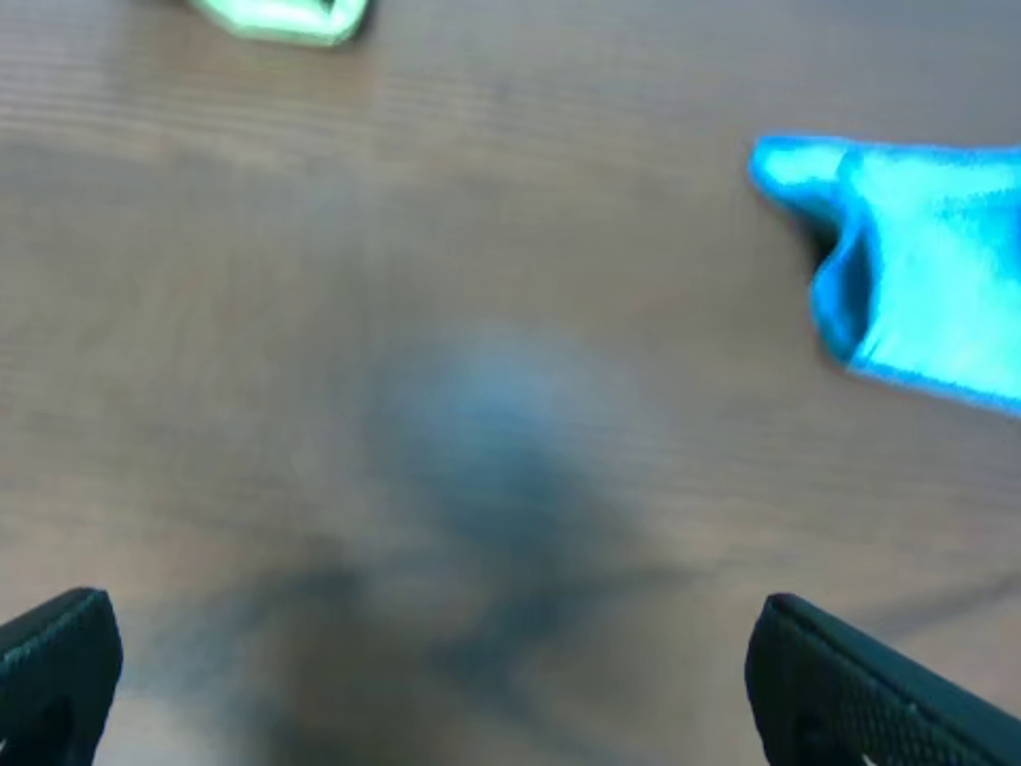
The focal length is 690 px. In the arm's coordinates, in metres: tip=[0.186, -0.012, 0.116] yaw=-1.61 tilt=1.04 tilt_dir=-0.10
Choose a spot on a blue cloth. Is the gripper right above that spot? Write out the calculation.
Blue cloth: at (958, 279)
Going straight down, the gripper lands at: (374, 735)
Gap right in the picture ~ 0.230 m
Gap up in the picture ~ 0.169 m
Picture right, in the arm's axes = (cos(yaw), sin(yaw)) = (cos(-1.61), sin(-1.61)) = (-0.039, -0.999)
Picture up, in the arm's axes = (-sin(yaw), cos(yaw)) = (0.999, -0.039)
Move = gap right * picture right + gap up * picture up = 0.230 * (-0.039, -0.999) + 0.169 * (0.999, -0.039) = (0.160, -0.236) m
New position = tip + move = (0.186, -0.012) + (0.160, -0.236) = (0.346, -0.248) m
Length of the move = sqrt(0.160**2 + (-0.236)**2) = 0.285 m
Lined up (within 0.02 m)? 0.285 >= 0.02, so no
